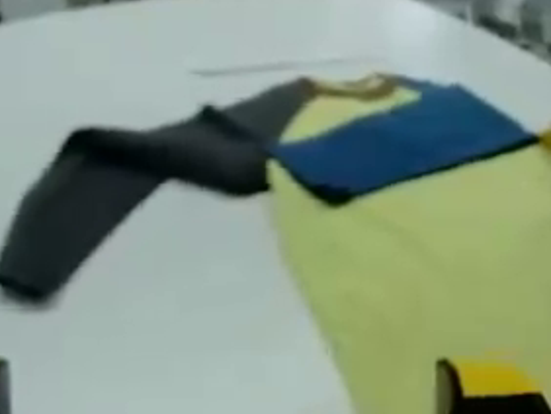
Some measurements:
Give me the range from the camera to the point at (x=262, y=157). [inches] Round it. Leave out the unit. 14
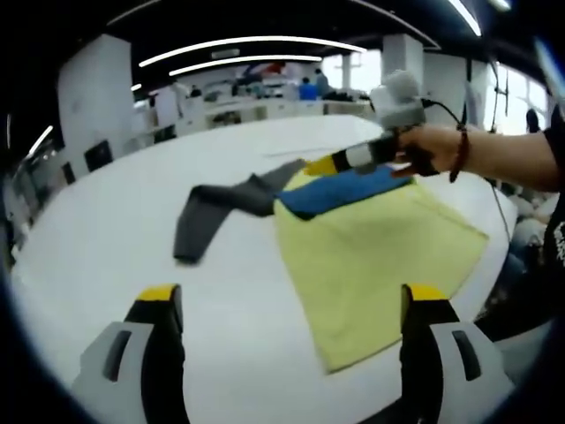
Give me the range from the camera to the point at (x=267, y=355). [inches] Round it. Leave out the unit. 5
